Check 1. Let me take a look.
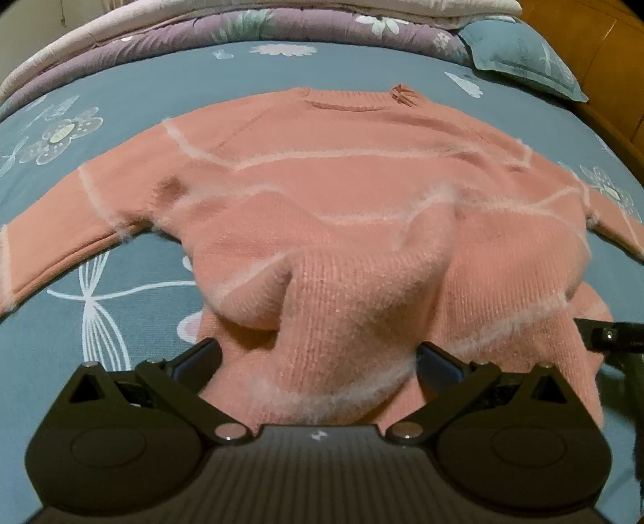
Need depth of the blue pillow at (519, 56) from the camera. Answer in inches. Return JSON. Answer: {"result_in": 19.4}
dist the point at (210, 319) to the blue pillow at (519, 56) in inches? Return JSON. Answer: {"result_in": 35.1}
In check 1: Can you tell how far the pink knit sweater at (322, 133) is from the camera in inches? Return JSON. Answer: {"result_in": 10.8}
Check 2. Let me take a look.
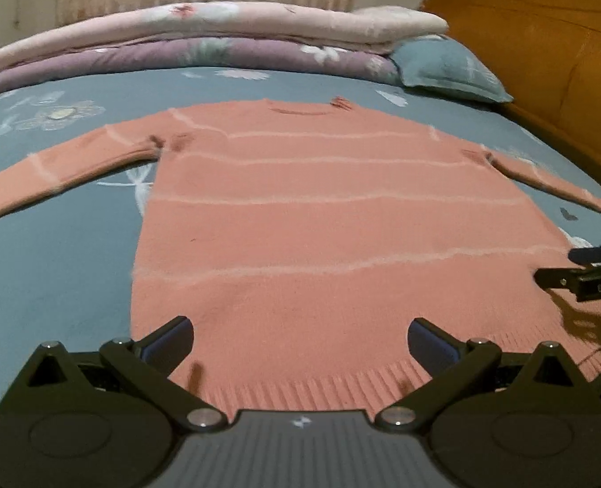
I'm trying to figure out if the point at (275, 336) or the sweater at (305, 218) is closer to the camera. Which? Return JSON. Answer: {"result": "point at (275, 336)"}
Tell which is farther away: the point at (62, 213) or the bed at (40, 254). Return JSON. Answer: {"result": "point at (62, 213)"}
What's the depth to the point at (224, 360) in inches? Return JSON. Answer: {"result_in": 6.4}
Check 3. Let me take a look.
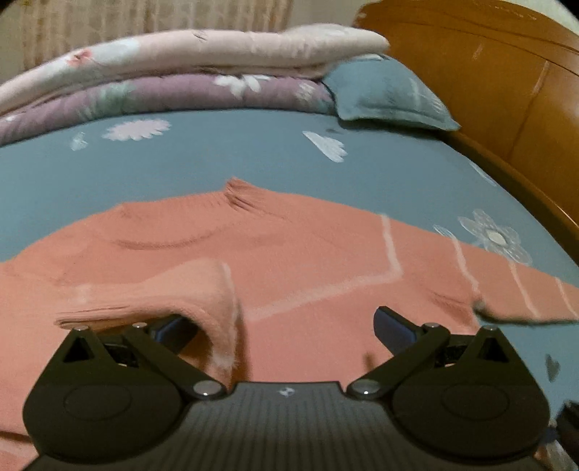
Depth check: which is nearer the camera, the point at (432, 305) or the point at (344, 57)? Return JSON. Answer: {"result": "point at (432, 305)"}
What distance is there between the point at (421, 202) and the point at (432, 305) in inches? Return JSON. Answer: {"result_in": 8.9}
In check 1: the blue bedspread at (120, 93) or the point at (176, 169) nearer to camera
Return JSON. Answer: {"result": "point at (176, 169)"}
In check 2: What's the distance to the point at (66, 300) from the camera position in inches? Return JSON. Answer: {"result_in": 6.8}
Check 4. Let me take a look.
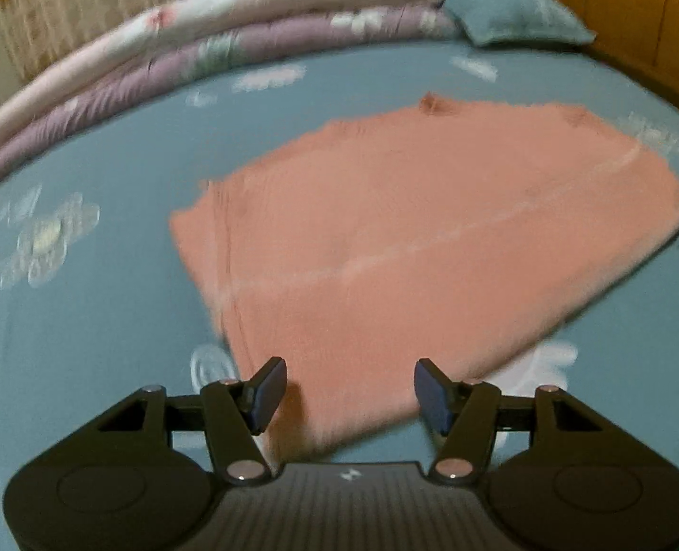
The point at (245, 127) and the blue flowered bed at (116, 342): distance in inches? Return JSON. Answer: {"result_in": 12.6}
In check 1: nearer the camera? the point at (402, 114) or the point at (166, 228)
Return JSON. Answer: {"result": "point at (166, 228)"}
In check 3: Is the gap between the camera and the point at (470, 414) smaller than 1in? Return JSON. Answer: {"result": false}
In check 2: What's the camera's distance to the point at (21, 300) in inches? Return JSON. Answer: {"result_in": 6.5}
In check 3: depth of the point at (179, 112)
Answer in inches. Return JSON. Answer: {"result_in": 22.1}
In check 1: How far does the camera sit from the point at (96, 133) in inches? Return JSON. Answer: {"result_in": 11.4}
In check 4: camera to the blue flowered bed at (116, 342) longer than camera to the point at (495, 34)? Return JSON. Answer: {"result": false}
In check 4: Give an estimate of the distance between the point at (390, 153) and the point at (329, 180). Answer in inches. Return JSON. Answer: {"result_in": 2.8}
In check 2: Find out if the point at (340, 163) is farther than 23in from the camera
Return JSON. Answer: {"result": false}
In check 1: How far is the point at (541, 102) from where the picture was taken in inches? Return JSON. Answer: {"result_in": 21.7}
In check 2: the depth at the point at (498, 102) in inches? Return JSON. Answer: {"result_in": 37.2}
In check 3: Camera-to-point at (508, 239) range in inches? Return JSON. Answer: {"result_in": 14.2}
